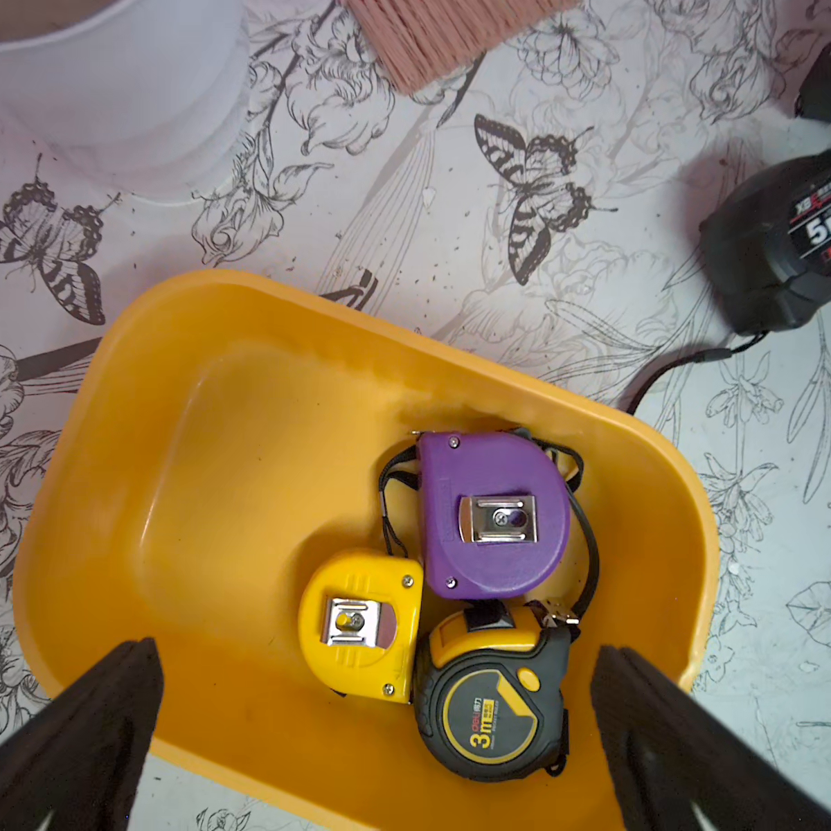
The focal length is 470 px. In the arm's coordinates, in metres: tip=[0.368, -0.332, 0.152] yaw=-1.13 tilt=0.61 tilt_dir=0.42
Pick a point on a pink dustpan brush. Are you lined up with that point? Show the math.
Pink dustpan brush: pixel (426, 36)
Spot straight below the gripper: (379, 568)
Error right in the picture ≈ 0.025 m
Error up in the picture ≈ 0.252 m
Picture right, in the arm's axes = (cos(yaw), sin(yaw)) = (cos(-1.13), sin(-1.13)) = (0.427, -0.904)
Picture up, in the arm's axes = (-sin(yaw), cos(yaw)) = (0.904, 0.427)
Move = error right × picture right + error up × picture up = 0.025 × (0.427, -0.904) + 0.252 × (0.904, 0.427) = (0.238, 0.085) m
Target = tip + move = (0.368, -0.332) + (0.238, 0.085) = (0.606, -0.247) m
Distance to move = √(0.238² + 0.085²) = 0.253 m
Lined up (within 0.02 m)? 0.253 ≥ 0.02, so no
